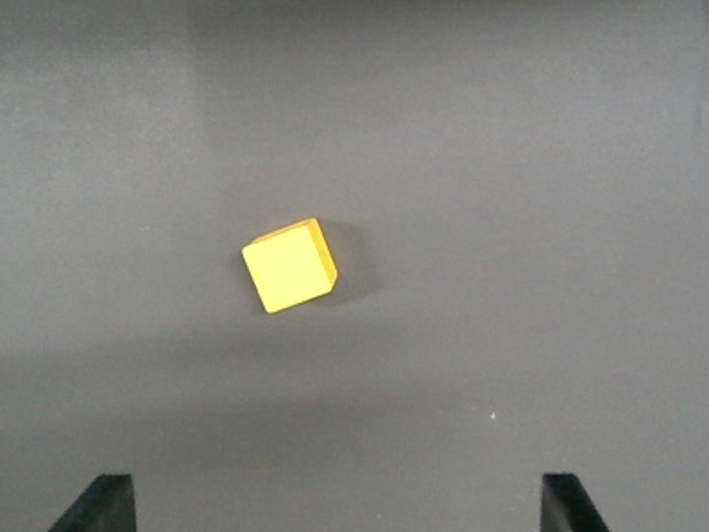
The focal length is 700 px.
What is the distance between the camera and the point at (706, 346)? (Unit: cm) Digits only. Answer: 52.8
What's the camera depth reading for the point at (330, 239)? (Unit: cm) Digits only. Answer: 53.5
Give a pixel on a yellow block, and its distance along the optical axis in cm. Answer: (289, 266), 49.1 centimetres
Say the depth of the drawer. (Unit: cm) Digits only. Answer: Not visible.
